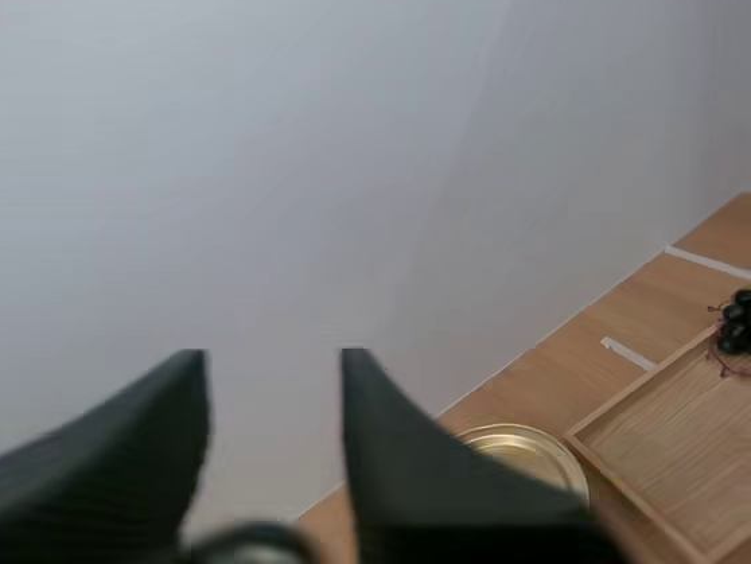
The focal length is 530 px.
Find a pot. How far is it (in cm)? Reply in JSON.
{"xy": [524, 450], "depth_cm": 48.7}
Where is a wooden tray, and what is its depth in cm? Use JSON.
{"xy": [664, 435], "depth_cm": 49.2}
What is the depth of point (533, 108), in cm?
58.7
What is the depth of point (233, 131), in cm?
49.5
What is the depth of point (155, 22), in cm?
44.4
